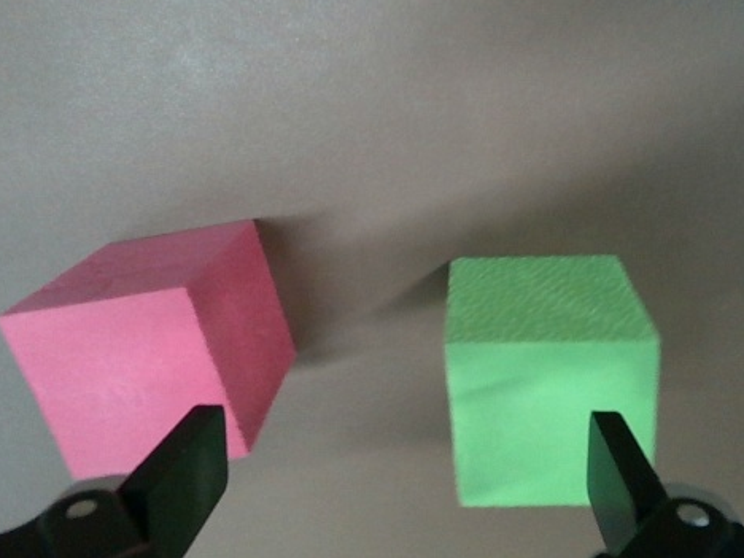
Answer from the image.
Operator: Tap the red block at (167, 323) on its left side, camera view. Does the red block at (167, 323) end up closer or farther, relative to the small green matte foam cube at (554, 342)? Answer in JSON.
Robot: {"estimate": "closer"}
Operator: Interpolating halfway from the small green matte foam cube at (554, 342) toward the red block at (167, 323), is the new point to the right or left of where you started? Answer in JSON.
Robot: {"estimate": "left"}
